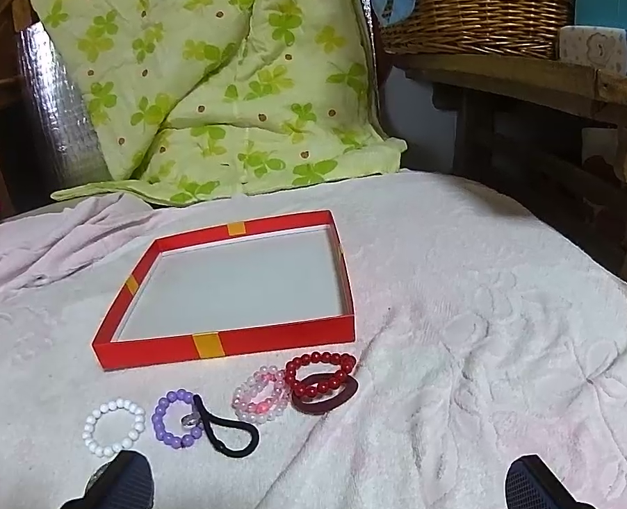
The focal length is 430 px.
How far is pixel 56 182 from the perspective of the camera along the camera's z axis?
1.129 m

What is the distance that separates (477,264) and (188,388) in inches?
14.13

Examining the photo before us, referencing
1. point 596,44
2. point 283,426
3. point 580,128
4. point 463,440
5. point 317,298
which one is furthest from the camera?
point 580,128

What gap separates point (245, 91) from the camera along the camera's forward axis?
1.016 metres

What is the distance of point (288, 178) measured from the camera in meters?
0.869

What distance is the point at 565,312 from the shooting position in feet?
1.288

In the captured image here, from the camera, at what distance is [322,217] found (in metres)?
0.613

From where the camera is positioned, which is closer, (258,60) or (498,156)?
(258,60)

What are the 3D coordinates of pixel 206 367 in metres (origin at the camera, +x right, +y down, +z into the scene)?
(-0.102, 0.104, 0.381)

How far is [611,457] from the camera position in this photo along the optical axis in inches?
9.45

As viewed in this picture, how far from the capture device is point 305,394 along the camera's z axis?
32.5 centimetres

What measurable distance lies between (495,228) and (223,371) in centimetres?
43.4

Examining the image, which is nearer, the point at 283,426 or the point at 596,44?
the point at 283,426

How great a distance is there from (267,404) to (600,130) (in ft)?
2.754

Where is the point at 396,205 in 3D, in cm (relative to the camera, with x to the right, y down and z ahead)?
(13.4, -8.1, 68.8)

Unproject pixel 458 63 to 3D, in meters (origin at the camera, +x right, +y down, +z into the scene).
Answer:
(0.267, -0.375, 0.726)

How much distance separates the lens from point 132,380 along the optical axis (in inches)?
14.92

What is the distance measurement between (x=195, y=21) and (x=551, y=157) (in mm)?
888

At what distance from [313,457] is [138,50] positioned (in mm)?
1064

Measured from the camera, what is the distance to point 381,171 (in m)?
0.865

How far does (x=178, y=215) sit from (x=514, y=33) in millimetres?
733

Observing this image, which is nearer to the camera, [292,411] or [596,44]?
[292,411]

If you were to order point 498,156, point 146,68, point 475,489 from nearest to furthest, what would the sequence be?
point 475,489
point 146,68
point 498,156
